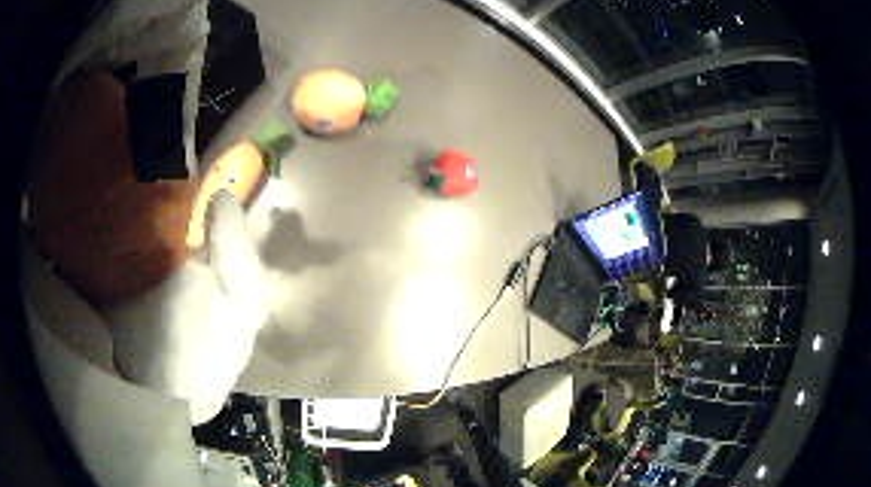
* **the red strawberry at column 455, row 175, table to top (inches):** 2.8
